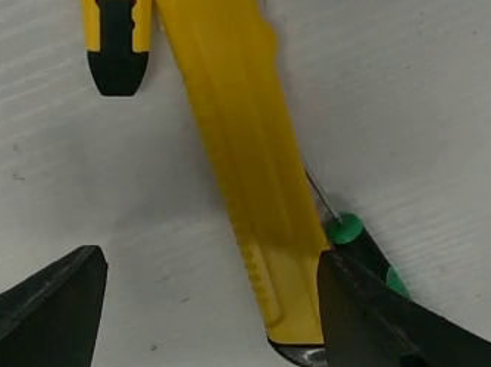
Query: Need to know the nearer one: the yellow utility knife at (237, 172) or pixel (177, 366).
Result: The yellow utility knife at (237, 172).
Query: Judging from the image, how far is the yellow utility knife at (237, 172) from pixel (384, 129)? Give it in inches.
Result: They're about 1.7 in apart.
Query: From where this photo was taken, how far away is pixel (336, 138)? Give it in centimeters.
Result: 15.5 cm, roughly.
